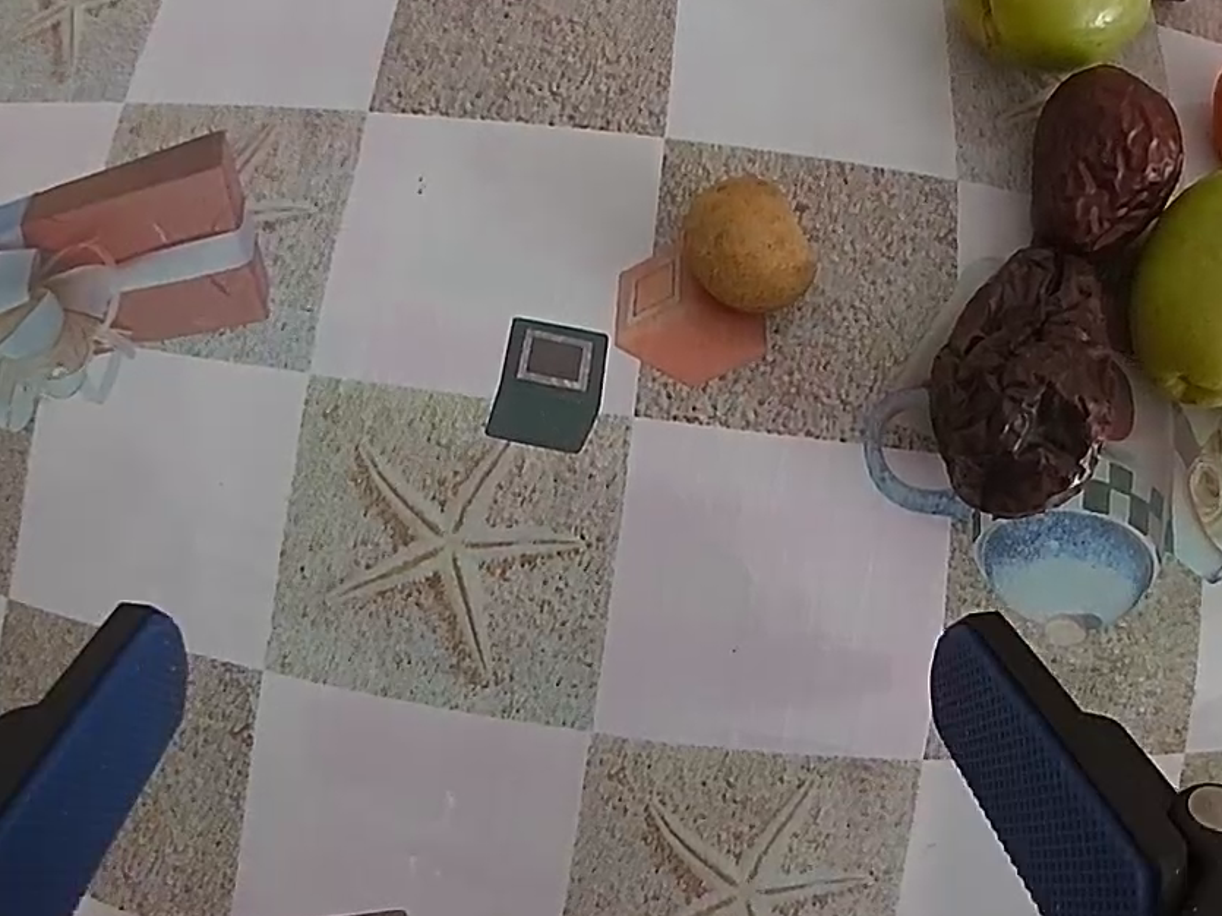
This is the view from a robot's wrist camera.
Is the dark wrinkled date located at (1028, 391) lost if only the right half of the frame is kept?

No

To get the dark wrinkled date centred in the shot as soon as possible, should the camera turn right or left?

Right

